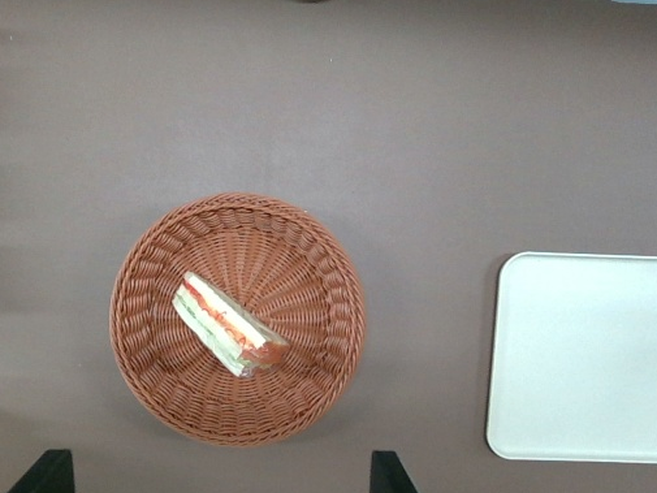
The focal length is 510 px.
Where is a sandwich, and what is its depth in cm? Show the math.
Location: (229, 327)
Opposite edges: (208, 347), (240, 306)
Span in pixels = √((240 − 208)² + (347 − 306)²) = 52 px
Actual span ≈ 5.6 cm
Distance = focal length × actual span / span in pixels = 510 × 5.6 / 52 = 54.9 cm
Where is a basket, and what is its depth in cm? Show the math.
Location: (156, 258)
Opposite edges: (109, 319), (364, 319)
Span in pixels = 364 − 109 = 255 px
Actual span ≈ 29.4 cm
Distance = focal length × actual span / span in pixels = 510 × 29.4 / 255 = 58.8 cm
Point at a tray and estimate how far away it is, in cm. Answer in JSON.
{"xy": [586, 355], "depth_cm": 63.8}
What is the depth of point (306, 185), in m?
0.621
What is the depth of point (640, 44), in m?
0.606
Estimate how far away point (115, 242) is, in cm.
62.7
